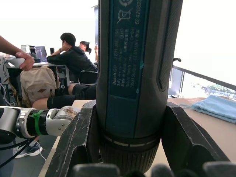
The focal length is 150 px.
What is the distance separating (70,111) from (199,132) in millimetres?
323

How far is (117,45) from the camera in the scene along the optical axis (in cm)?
6.0

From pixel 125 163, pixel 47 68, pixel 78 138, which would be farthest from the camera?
pixel 47 68

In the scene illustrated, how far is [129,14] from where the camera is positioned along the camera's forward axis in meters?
0.056

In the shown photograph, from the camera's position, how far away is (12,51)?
0.777 meters

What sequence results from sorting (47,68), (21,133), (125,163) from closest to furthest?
1. (125,163)
2. (21,133)
3. (47,68)

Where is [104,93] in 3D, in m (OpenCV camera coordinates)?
(-0.007, 0.003, 0.069)

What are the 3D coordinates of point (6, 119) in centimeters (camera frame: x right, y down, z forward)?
(-24.5, 7.0, 31.3)

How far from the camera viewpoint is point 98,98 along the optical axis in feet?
0.237

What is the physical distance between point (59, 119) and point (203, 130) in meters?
0.317

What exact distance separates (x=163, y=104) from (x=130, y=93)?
0.019 m

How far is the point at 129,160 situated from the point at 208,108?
635 mm

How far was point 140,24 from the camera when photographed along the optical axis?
2.20 inches

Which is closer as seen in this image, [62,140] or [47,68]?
[62,140]

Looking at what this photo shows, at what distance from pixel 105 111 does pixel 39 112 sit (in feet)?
1.078

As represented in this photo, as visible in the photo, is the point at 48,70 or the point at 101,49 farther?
the point at 48,70

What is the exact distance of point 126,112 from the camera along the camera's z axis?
68 millimetres

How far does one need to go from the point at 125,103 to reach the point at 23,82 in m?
1.350

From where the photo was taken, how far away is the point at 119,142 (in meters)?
0.075

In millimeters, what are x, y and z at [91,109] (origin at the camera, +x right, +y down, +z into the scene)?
(-15, 12, 75)

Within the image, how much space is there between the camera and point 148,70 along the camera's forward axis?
6.0cm

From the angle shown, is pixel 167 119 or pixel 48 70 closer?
pixel 167 119

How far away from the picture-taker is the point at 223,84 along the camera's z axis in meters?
0.929
